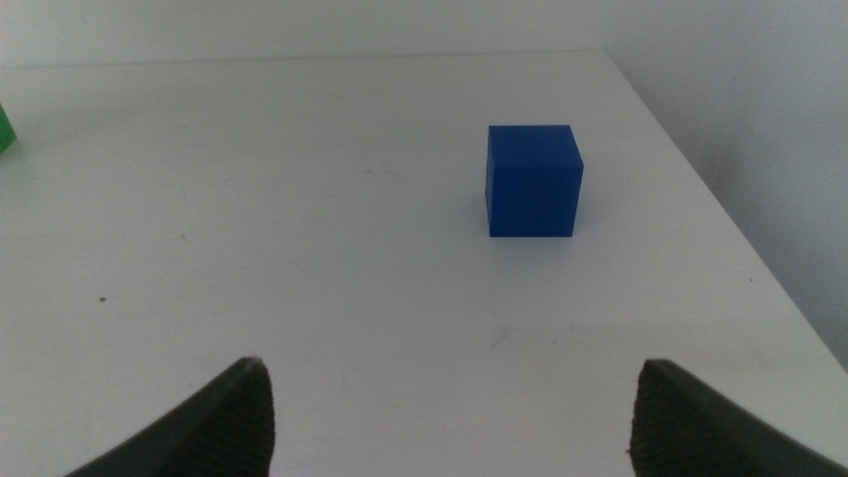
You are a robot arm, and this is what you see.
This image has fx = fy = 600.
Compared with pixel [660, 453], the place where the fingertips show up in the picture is higher.
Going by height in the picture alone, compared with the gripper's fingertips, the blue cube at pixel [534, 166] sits higher.
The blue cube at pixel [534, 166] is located 0.24 meters from the end effector's fingertips.
